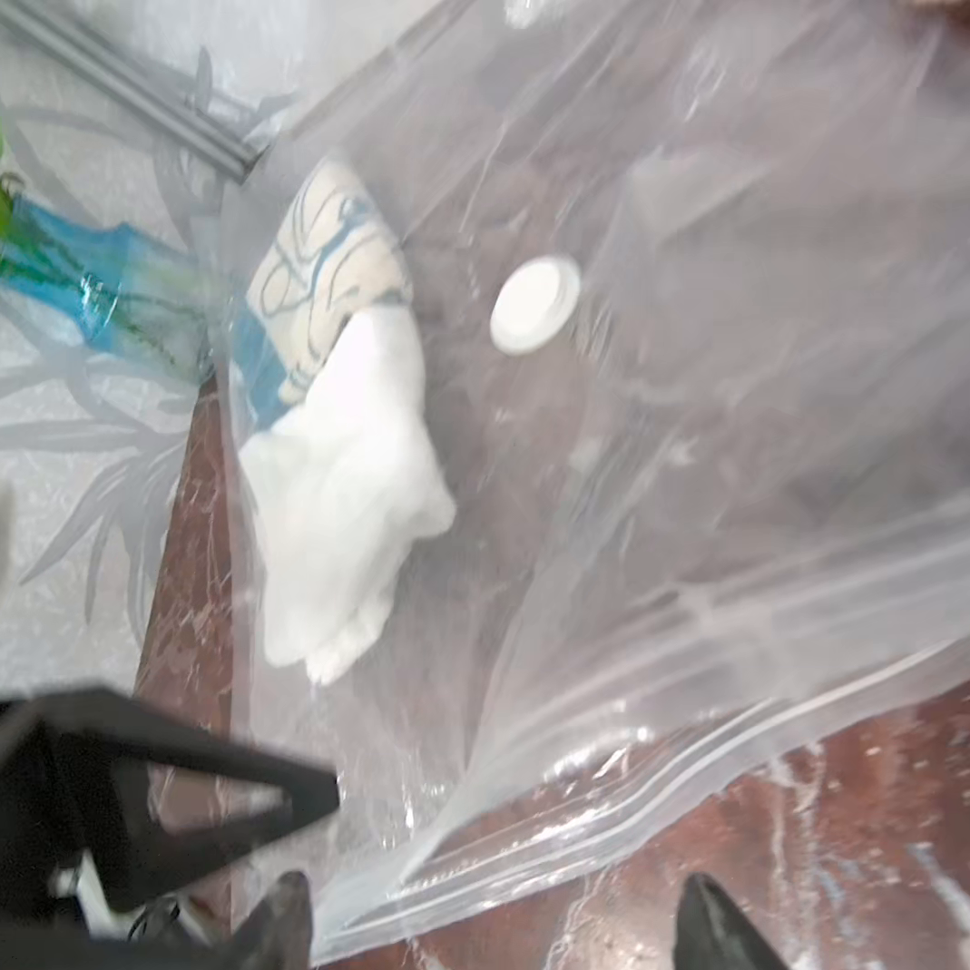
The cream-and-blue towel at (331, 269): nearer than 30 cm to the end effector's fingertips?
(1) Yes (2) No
2
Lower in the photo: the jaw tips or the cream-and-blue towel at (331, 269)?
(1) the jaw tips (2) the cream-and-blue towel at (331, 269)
1
